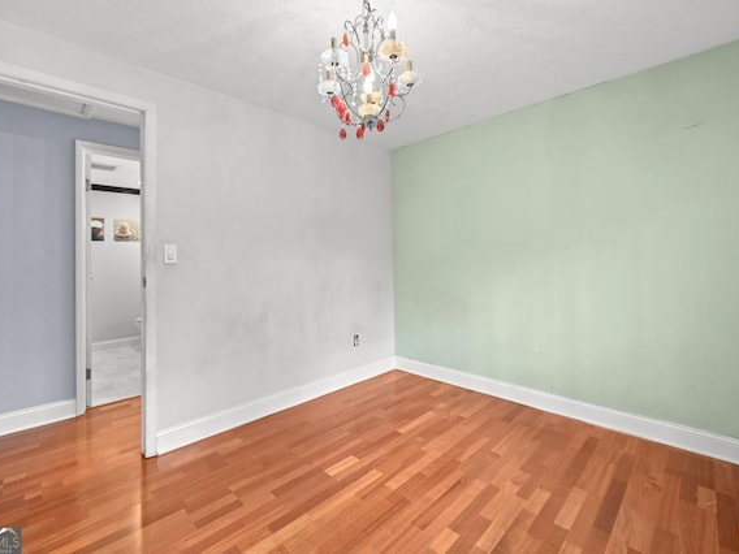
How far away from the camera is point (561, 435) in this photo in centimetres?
245

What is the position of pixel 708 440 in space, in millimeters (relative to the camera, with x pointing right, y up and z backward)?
(2038, -986, -2192)

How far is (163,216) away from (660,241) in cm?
322

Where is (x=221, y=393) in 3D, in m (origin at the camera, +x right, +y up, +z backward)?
(-1.08, -0.85, -2.50)

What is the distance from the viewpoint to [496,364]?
3.13 meters

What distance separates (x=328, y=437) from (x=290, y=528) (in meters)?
0.83

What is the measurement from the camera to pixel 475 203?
3.22 m

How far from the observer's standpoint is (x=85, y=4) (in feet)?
5.25

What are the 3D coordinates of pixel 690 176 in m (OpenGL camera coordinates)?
(1.96, 0.62, -2.23)

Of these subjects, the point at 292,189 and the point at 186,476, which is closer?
the point at 186,476

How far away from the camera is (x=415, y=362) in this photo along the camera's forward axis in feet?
12.2

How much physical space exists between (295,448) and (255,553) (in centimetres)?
83

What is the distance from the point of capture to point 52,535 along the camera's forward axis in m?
1.49

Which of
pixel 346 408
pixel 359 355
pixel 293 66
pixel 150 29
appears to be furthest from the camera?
pixel 359 355

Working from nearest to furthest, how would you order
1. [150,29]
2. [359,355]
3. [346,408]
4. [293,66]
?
[150,29] < [293,66] < [346,408] < [359,355]

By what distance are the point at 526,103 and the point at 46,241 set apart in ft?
12.7

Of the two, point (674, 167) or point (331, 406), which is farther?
point (331, 406)

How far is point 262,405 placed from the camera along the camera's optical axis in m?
2.69

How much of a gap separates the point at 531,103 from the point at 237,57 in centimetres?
219

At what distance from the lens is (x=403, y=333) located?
3838mm

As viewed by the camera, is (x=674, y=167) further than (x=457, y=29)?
Yes

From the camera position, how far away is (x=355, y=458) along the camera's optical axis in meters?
2.14

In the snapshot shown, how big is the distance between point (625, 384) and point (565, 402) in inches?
16.8
